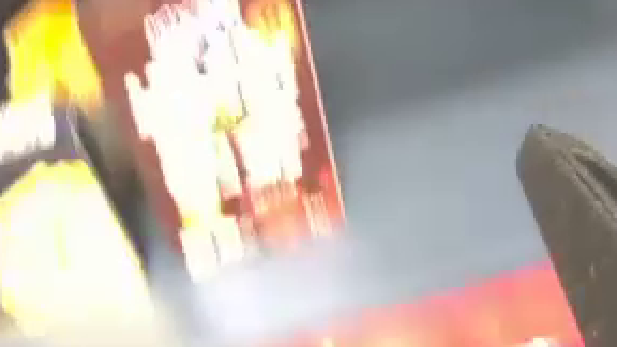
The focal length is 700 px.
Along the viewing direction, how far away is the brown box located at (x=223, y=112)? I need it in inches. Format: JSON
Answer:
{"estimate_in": 12.3}
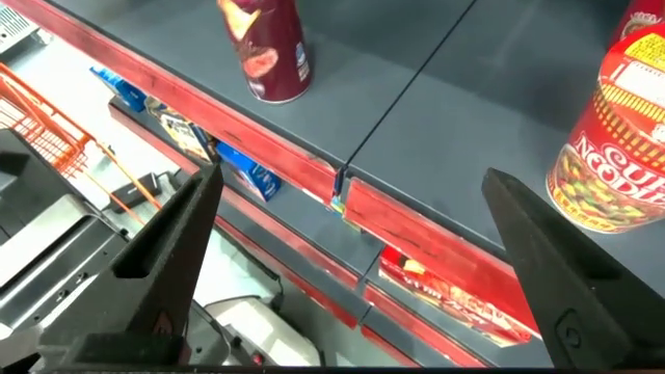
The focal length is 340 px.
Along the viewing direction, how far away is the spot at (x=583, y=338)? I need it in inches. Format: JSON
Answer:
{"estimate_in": 3.0}
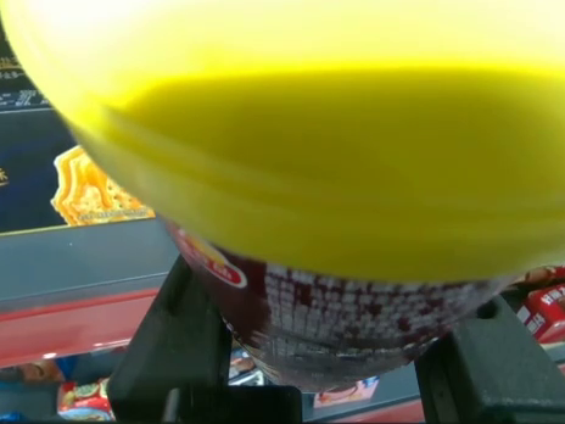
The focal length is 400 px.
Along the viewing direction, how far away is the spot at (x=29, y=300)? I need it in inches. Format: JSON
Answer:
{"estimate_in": 10.6}
